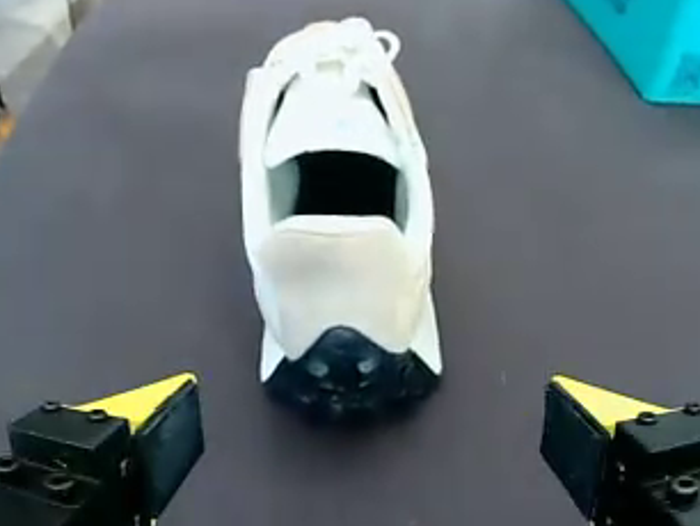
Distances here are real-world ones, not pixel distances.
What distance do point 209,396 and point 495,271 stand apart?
0.182 meters

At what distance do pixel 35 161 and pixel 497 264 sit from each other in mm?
406

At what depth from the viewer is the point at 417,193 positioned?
0.669 ft

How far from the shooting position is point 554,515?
201 millimetres

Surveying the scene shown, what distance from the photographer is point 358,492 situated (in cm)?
21.9

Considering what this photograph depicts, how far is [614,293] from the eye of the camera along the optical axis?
0.268 meters

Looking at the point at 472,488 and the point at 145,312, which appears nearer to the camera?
the point at 472,488

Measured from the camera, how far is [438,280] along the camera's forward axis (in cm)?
28.4

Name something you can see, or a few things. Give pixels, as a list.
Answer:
- shoe (341, 211)

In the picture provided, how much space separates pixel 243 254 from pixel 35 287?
16.3 centimetres

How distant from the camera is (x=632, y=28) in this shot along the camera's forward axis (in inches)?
14.24

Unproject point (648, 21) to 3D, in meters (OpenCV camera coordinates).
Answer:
(0.271, -0.213, 0.335)

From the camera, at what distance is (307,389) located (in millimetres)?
216

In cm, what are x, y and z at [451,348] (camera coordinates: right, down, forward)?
(5.5, 4.8, 25.9)

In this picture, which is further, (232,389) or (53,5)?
(53,5)

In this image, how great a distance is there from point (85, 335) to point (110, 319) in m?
0.021

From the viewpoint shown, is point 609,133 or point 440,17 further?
point 440,17

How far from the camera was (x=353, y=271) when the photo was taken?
6.61 inches
